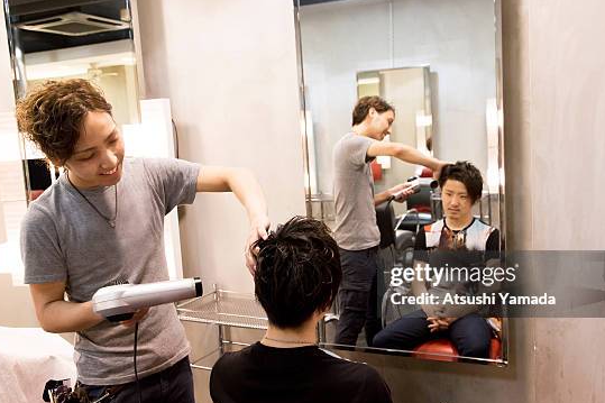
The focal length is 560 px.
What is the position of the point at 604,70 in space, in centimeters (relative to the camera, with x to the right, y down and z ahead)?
(80, -35, 148)

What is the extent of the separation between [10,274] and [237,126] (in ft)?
4.35

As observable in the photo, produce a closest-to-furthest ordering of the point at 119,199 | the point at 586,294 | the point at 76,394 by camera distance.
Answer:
the point at 76,394 < the point at 119,199 < the point at 586,294

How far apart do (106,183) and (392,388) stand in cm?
121

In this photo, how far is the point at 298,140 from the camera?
193cm

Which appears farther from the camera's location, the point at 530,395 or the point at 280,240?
the point at 530,395

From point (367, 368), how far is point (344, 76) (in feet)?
3.39

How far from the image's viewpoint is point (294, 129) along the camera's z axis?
6.31 ft

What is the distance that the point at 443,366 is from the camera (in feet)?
5.92

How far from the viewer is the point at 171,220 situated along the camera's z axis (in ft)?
6.76

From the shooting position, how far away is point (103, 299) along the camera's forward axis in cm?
110

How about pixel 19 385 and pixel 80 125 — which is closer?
pixel 80 125

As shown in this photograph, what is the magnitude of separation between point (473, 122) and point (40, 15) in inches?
67.1

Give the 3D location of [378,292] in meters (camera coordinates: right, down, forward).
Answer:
(0.25, 0.30, 1.84)

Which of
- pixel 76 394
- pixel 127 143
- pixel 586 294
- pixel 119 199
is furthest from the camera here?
pixel 127 143

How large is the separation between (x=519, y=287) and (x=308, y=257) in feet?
2.87

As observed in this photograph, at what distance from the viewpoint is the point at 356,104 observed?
1.78 m

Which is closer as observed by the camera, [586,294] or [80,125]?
[80,125]

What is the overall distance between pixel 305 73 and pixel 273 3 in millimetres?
270

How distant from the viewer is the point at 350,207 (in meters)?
1.84

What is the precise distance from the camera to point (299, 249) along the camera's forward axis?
1062 mm

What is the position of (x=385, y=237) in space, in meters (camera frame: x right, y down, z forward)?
(0.27, 0.12, 1.80)

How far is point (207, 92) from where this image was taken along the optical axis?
80.5 inches
